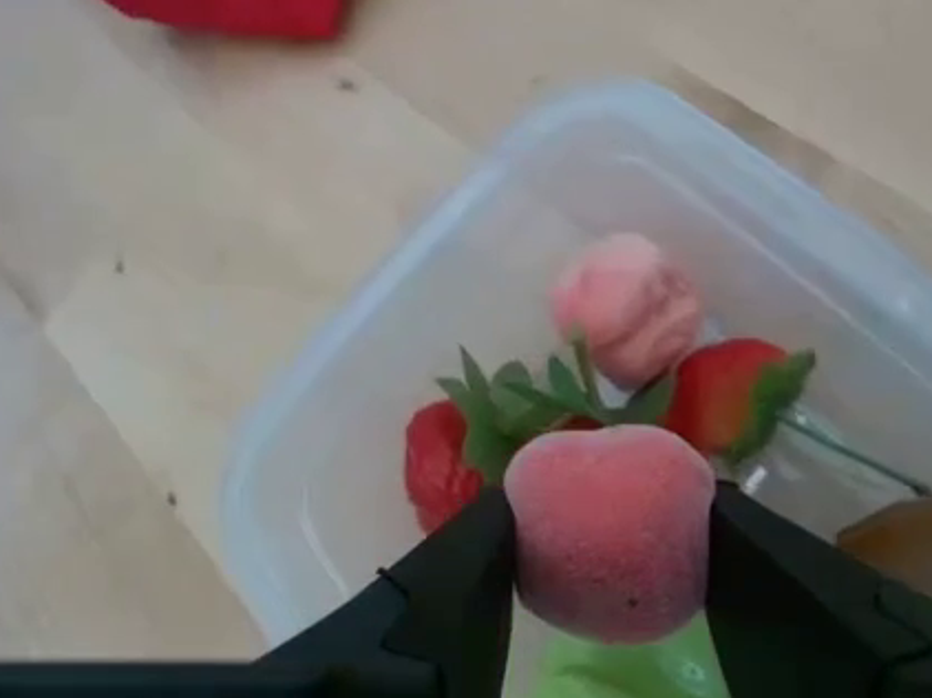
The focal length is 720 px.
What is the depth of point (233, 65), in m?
0.24
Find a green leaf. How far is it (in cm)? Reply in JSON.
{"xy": [780, 385], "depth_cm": 14.8}
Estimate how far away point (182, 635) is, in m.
0.21
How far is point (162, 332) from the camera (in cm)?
23.1
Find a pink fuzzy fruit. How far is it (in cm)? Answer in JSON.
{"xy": [608, 489], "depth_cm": 9.4}
